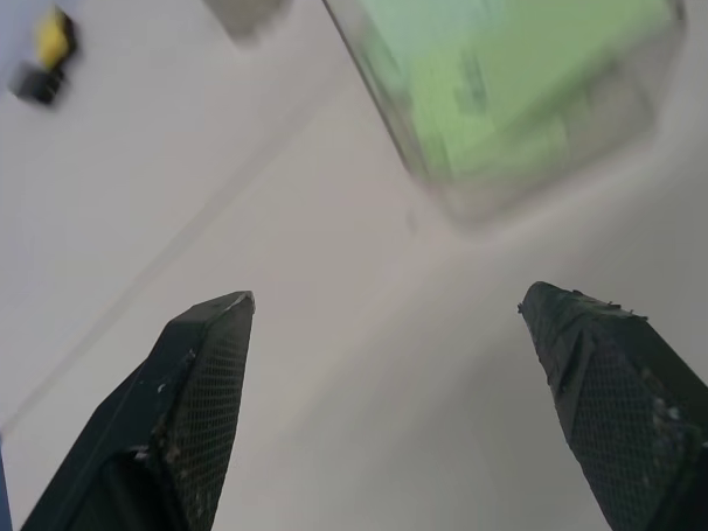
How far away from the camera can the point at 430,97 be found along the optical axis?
9.37 inches

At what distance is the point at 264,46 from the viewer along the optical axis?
13.22 inches

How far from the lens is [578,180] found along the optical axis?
0.663 ft

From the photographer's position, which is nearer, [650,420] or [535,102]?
[650,420]

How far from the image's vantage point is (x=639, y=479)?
2.56 inches

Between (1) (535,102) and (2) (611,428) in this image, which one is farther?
(1) (535,102)

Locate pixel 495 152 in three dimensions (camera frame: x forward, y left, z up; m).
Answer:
(0.217, -0.067, 0.054)

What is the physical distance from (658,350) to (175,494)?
72 mm

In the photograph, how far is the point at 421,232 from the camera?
0.745ft

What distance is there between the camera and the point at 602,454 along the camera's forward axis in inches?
2.91

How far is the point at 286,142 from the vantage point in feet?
0.962

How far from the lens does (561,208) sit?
7.93 inches

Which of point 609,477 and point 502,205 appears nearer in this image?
point 609,477

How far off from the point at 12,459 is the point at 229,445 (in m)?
0.357

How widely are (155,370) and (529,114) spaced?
0.203 meters

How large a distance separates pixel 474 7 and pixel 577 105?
0.078 metres

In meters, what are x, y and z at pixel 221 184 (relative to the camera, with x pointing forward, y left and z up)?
(0.314, 0.091, 0.055)
